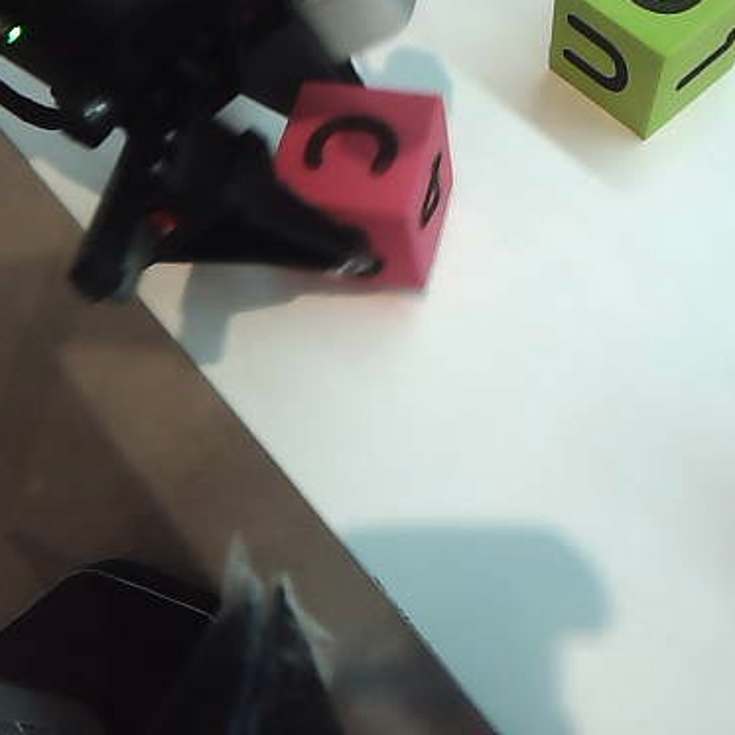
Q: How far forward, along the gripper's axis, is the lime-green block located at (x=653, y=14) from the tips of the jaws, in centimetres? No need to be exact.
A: 25
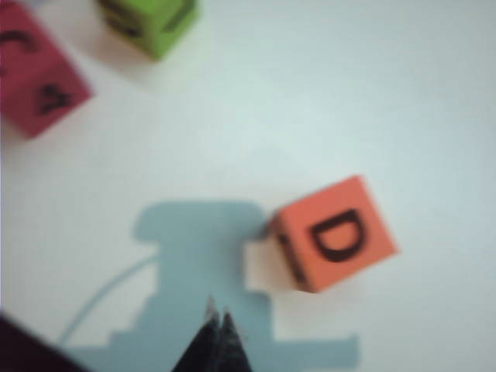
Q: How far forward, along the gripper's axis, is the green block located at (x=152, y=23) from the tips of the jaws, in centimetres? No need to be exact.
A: 18
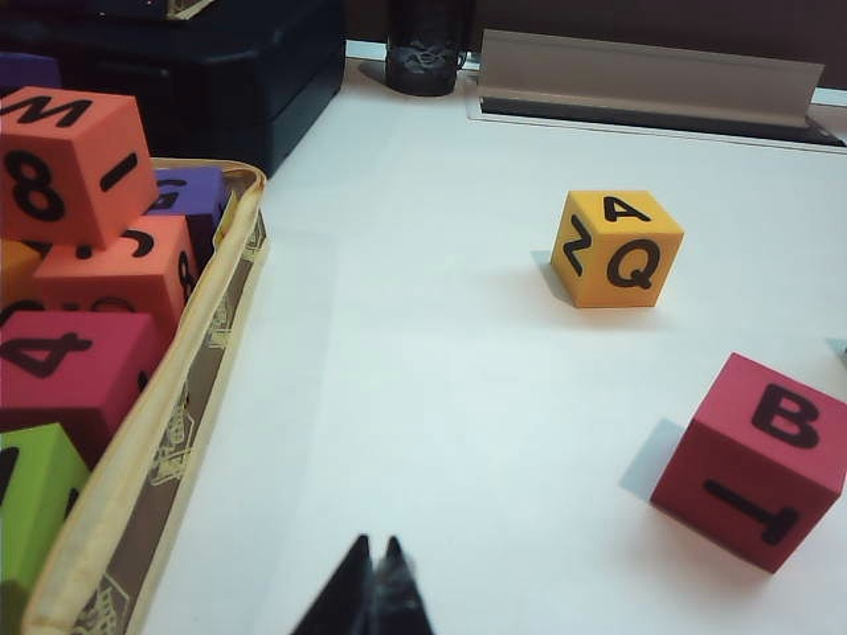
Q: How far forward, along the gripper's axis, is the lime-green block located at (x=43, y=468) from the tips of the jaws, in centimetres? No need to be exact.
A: 6
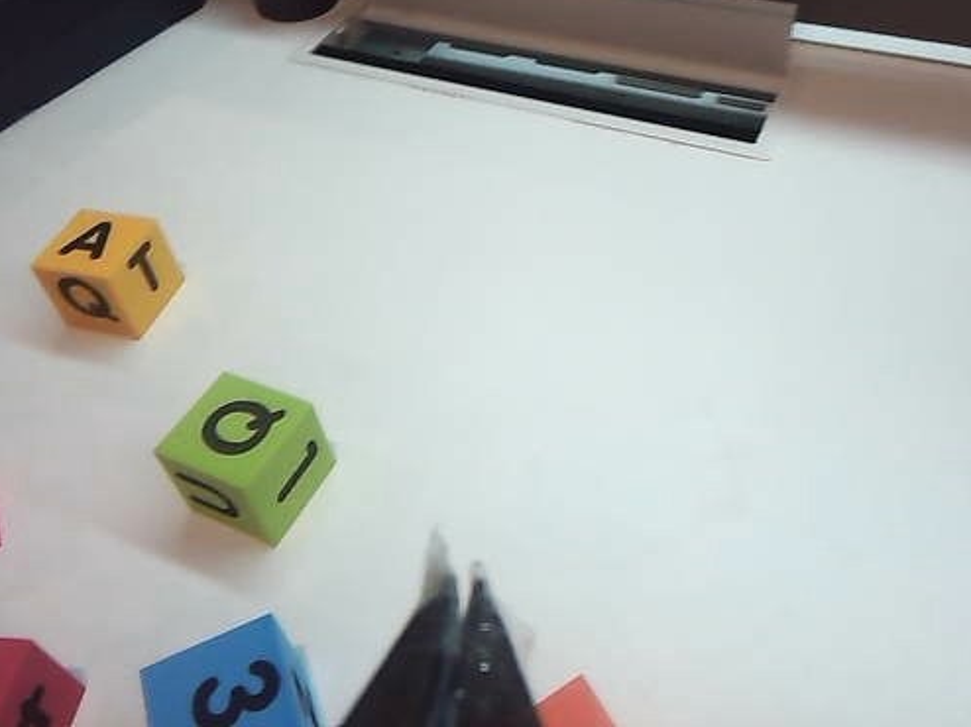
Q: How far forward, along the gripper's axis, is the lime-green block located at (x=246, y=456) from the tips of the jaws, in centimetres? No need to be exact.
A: 23
